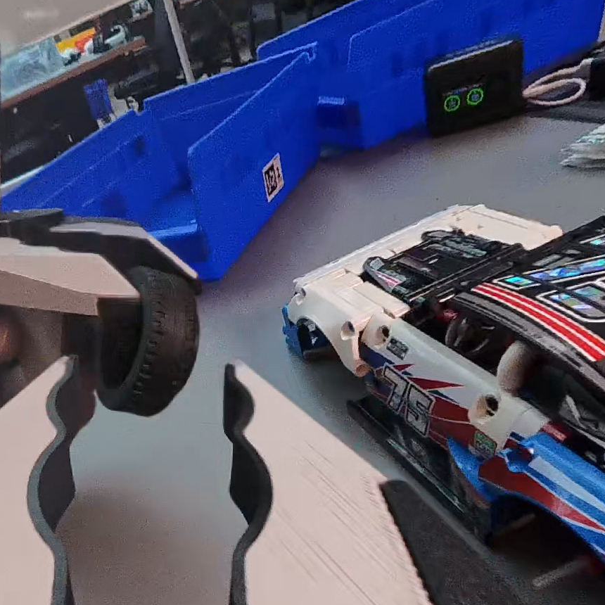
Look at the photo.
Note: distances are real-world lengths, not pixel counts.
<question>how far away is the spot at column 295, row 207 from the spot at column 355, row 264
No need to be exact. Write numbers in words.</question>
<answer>Twenty-five centimetres.</answer>
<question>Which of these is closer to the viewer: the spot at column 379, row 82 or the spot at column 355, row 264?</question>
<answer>The spot at column 355, row 264.</answer>
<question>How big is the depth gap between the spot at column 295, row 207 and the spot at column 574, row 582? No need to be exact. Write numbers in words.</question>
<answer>Thirty-seven centimetres.</answer>
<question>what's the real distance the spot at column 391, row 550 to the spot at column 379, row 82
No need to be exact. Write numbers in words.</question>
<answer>Fifty-nine centimetres.</answer>
